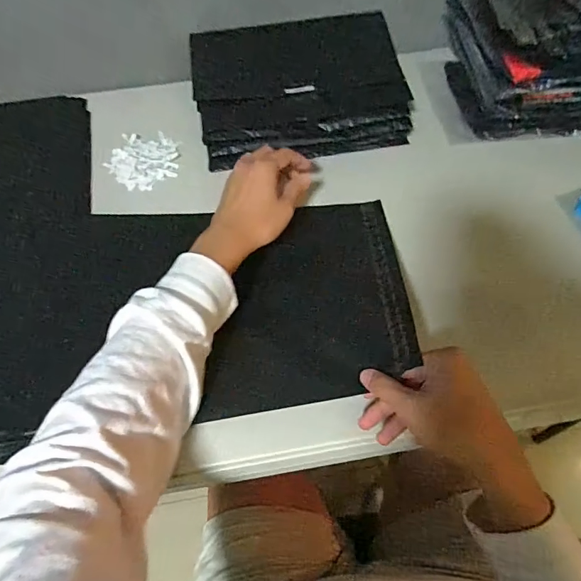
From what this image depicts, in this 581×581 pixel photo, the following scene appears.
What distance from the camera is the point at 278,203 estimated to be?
484mm

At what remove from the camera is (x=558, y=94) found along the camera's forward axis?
60.1 cm

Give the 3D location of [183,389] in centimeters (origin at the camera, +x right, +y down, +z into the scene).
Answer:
(-9.5, 9.0, 38.5)

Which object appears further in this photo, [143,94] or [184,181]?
[143,94]

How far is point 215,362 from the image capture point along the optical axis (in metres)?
0.423

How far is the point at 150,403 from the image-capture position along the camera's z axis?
34.0 cm

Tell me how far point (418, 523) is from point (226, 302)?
0.410 meters

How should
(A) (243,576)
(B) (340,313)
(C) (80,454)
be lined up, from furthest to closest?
(A) (243,576), (B) (340,313), (C) (80,454)

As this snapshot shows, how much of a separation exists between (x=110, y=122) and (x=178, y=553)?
0.687 metres

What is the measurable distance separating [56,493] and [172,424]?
0.110 metres

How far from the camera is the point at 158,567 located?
68.8cm

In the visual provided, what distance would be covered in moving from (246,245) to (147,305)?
129 mm

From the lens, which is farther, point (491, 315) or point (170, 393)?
point (491, 315)

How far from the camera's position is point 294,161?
516mm

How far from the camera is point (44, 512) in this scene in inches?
10.36

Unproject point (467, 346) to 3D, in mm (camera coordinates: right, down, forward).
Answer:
(241, 78, 580)

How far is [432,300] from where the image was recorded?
608 millimetres

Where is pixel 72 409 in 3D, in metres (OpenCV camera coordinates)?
(-0.156, 0.087, 0.312)

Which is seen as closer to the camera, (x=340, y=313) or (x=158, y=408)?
(x=158, y=408)

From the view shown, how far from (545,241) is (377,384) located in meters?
0.332

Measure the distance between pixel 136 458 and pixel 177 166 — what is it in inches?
16.48

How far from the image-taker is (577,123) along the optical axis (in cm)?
61.7

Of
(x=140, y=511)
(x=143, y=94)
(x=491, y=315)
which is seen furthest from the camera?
(x=143, y=94)
